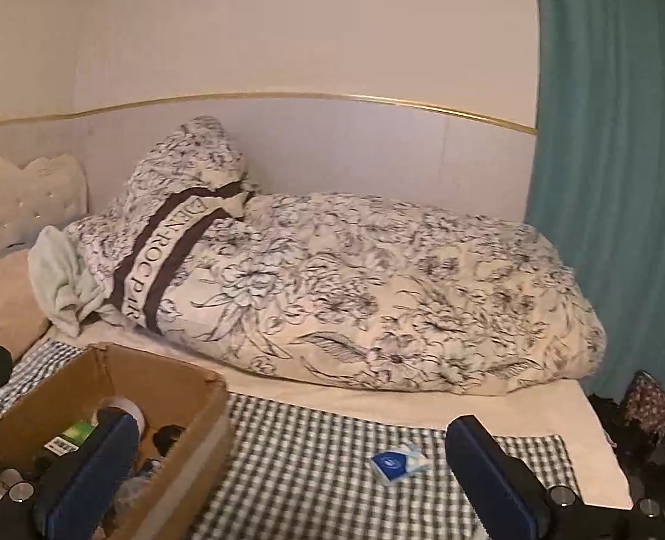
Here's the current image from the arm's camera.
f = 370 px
Query: I need to know: is pixel (275, 66) over 300 centimeters from the camera? Answer yes or no.
Result: no
Query: depth from camera for the blue-white packet at pixel (400, 463)
(in cm)
Result: The depth is 47 centimeters.
Query: How far away from the viewer does the box at pixel (175, 481) sit in cm?
Result: Around 29 centimeters.
Query: If I'm looking through this camera, how far away is pixel (80, 30) in cm?
Result: Close to 128 centimeters.
Query: So how far away from us is pixel (319, 334) in this picture in cm?
Result: Depth: 63 centimeters.
